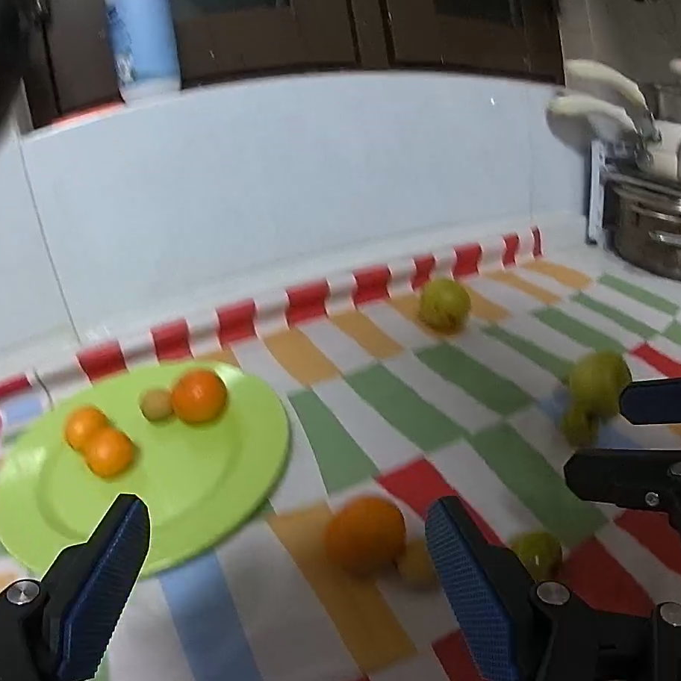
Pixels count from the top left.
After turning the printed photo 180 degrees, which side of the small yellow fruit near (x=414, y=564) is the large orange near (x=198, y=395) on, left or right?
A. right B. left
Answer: A. right
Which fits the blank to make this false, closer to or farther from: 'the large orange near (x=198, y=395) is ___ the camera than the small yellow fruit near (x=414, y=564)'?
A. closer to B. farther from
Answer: A. closer to
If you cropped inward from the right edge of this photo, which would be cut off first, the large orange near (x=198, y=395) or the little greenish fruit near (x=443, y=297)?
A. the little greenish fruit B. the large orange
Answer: A. the little greenish fruit
